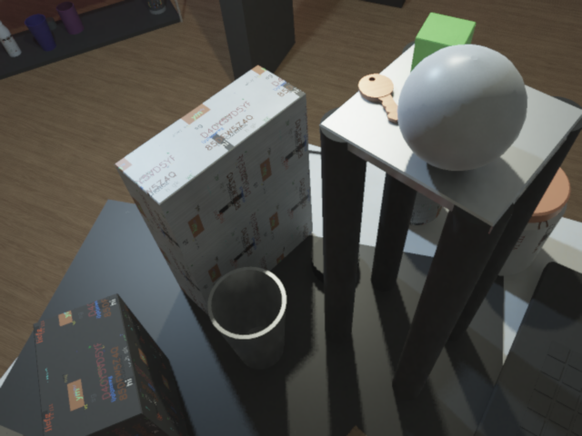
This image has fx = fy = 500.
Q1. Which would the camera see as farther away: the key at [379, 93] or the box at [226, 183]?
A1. the box

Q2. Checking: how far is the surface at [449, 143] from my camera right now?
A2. 21.1 centimetres

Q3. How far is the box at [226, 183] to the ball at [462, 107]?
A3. 23.1 centimetres

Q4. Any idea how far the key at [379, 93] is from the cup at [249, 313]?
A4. 28.4 centimetres

